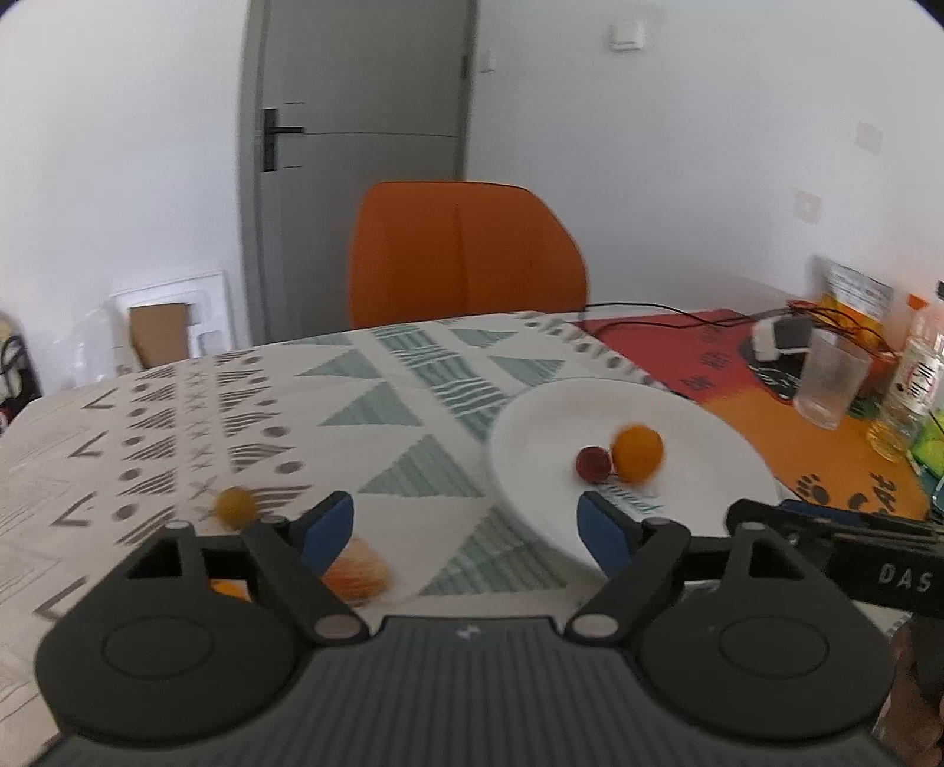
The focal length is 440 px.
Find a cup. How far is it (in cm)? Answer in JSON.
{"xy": [837, 366], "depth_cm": 36.3}
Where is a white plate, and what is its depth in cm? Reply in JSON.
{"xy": [713, 467], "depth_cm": 29.2}
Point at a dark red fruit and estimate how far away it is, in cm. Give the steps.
Location: (591, 464)
Opposite edges: (574, 464), (611, 464)
Apparent span = 611 − 574 = 37 px
Actual span ≈ 2.5 cm
Depth = focal length × actual span / apparent span = 440 × 2.5 / 37 = 29.7 cm
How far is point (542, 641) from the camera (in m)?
0.056
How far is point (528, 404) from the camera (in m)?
0.318
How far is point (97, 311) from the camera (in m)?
1.061
